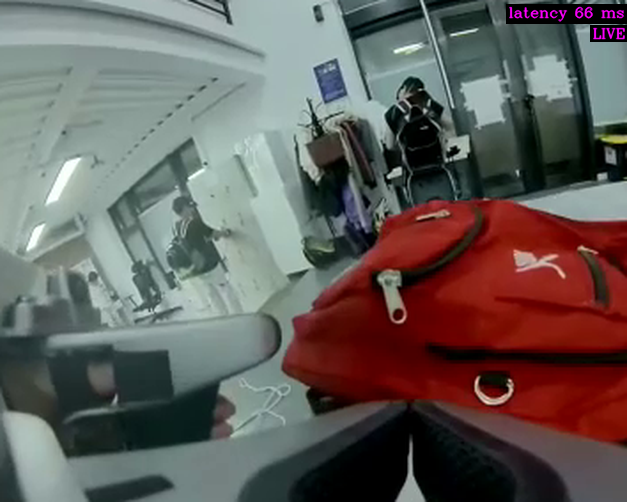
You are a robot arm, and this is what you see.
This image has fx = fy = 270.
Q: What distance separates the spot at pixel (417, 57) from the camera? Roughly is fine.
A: Around 2.6 m
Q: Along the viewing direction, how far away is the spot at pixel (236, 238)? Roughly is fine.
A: Around 3.6 m
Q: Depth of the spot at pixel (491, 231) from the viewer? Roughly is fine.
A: Around 0.3 m
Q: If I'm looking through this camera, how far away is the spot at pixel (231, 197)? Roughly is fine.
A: Around 3.4 m
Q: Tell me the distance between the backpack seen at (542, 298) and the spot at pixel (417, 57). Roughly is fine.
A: Around 3.5 m
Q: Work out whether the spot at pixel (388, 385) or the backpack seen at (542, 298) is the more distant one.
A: The spot at pixel (388, 385)
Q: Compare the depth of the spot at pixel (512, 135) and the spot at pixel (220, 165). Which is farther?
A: The spot at pixel (220, 165)
